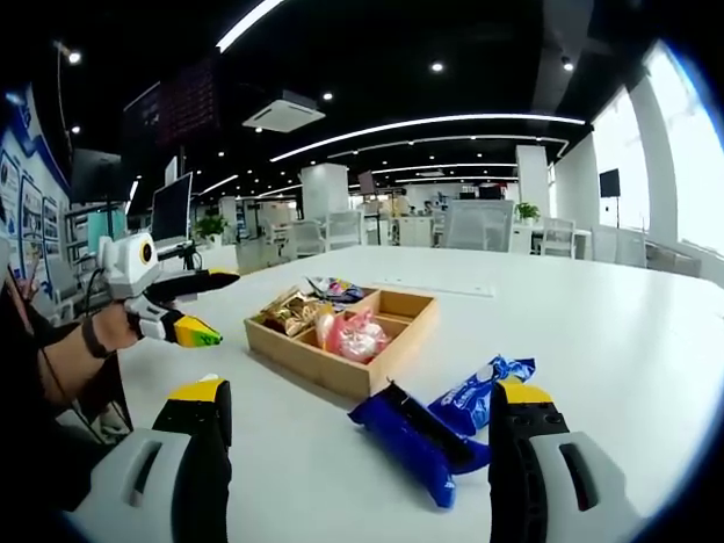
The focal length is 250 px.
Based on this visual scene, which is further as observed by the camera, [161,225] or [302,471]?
[161,225]

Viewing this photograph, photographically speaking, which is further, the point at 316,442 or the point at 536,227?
the point at 536,227

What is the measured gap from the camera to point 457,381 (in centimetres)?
23.0

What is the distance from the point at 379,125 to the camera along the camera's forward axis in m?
3.812

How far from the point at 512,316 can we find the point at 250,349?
42.5 cm

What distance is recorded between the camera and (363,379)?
0.661 ft

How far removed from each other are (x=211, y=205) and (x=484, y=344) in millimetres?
6476

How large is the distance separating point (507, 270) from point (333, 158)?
5661 mm

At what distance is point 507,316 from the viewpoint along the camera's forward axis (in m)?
0.364

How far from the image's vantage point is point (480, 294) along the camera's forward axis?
47.8 cm

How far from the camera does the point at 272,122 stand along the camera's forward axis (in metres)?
2.959

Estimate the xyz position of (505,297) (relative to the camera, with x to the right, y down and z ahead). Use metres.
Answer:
(0.298, 0.054, 0.444)

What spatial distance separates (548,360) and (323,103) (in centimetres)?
388.9

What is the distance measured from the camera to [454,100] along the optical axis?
2960 millimetres

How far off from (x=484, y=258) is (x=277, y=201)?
17.421 feet

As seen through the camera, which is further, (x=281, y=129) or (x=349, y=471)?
(x=281, y=129)

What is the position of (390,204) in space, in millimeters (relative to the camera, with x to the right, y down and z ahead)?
(639, -1503, 5337)

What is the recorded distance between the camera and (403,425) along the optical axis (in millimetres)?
140

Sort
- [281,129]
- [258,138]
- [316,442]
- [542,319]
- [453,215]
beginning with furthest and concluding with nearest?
[258,138] > [281,129] > [453,215] > [542,319] > [316,442]

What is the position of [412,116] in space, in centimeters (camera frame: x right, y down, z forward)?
(86.8, -266.8, 353.0)

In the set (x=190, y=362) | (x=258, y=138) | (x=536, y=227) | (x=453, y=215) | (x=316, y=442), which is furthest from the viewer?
(x=258, y=138)

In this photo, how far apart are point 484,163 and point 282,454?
6418 mm

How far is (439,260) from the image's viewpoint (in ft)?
2.718
